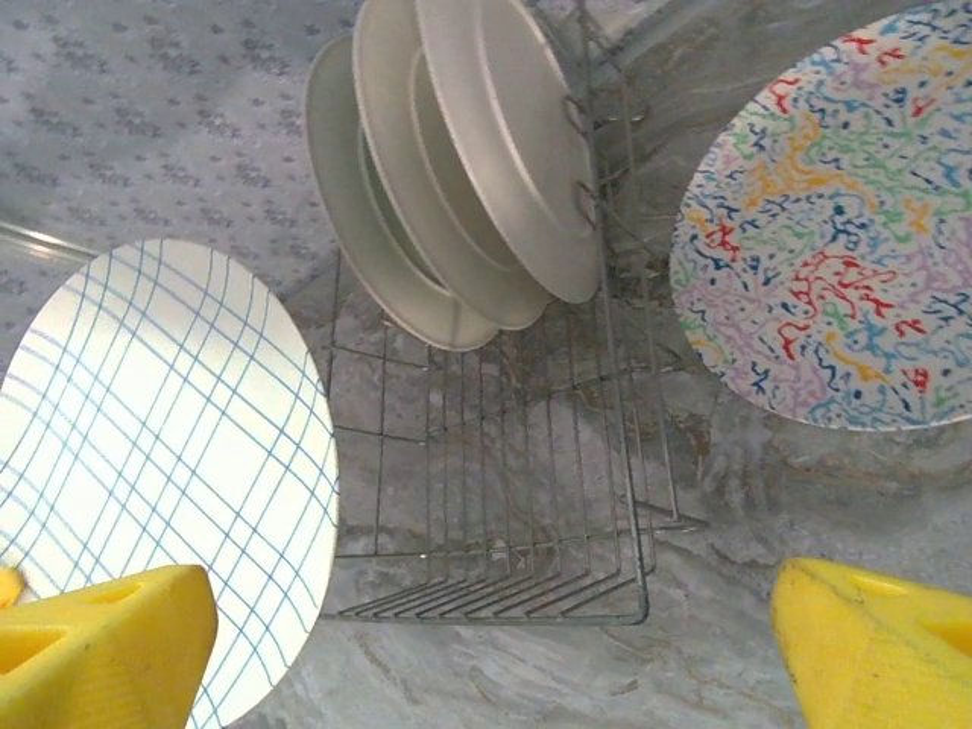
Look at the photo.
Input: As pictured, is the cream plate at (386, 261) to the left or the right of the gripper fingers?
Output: left
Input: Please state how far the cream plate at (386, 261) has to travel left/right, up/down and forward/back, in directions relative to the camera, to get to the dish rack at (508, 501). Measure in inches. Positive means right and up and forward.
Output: 3.4, -7.4, 4.2
